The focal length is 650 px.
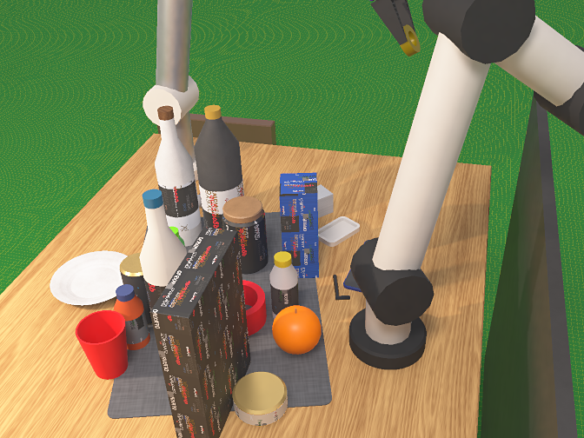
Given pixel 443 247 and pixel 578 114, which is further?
pixel 443 247

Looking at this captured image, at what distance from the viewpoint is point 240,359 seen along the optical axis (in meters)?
1.042

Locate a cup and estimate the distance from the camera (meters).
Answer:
(107, 353), 1.041 meters

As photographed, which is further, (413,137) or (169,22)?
(169,22)

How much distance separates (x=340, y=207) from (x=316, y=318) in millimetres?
440

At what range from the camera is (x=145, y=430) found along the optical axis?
100.1cm

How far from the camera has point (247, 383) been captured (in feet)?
3.357

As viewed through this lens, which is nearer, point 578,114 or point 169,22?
point 578,114

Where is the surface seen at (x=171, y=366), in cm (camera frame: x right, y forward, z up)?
(-16.0, 86.5, -19.6)

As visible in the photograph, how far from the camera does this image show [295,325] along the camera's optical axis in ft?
3.527

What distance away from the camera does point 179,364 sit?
0.858 m

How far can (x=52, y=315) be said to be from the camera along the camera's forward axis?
122.2 centimetres

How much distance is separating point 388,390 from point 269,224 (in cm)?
51.1

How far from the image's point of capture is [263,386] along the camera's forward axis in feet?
3.339

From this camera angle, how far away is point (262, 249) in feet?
4.207

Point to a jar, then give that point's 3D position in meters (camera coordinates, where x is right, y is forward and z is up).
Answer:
(248,229), at (-0.081, 1.235, -0.021)

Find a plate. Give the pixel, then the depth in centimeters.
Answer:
(88,278), 130.1 centimeters

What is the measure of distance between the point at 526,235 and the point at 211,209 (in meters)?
0.617

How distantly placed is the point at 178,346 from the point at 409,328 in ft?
1.405

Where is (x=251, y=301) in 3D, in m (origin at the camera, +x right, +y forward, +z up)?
(-0.075, 1.214, -0.153)
